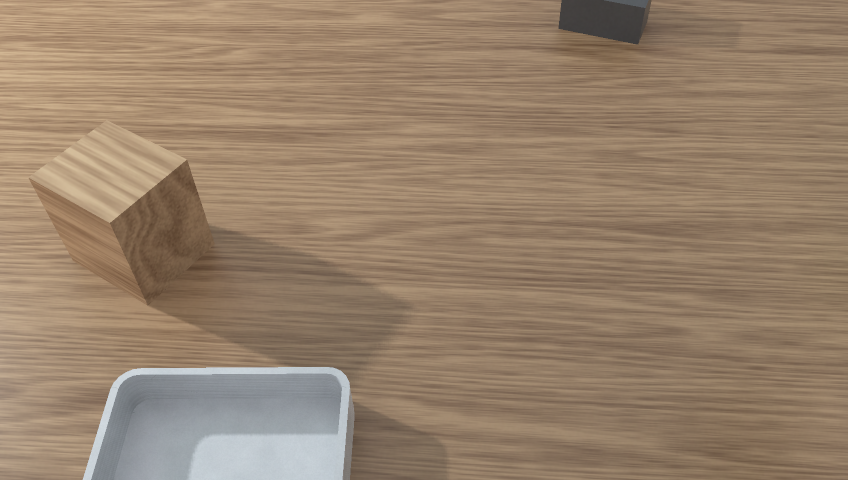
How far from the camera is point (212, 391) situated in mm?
454

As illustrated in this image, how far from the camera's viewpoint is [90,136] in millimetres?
502

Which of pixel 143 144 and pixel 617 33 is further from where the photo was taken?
pixel 617 33

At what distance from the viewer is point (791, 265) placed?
0.516m

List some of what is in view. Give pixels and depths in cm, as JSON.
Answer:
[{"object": "block", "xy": [125, 210], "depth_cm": 45.9}]

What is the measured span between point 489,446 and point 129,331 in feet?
0.750

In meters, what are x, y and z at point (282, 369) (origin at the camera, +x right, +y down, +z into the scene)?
(-0.077, 0.070, 0.441)

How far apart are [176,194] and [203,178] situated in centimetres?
9.6

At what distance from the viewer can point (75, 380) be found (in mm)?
474

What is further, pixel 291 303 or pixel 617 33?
pixel 617 33

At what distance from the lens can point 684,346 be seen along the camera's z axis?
47.8 cm

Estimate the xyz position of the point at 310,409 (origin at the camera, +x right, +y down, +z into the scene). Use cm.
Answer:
(-6.3, 9.4, 45.3)

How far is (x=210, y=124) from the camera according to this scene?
0.624 metres

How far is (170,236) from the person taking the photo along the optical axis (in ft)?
1.643

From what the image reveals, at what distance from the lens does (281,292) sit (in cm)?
51.3

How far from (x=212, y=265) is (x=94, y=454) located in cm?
15.3

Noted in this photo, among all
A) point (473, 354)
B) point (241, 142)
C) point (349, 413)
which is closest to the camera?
point (349, 413)

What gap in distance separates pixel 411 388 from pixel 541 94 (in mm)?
281
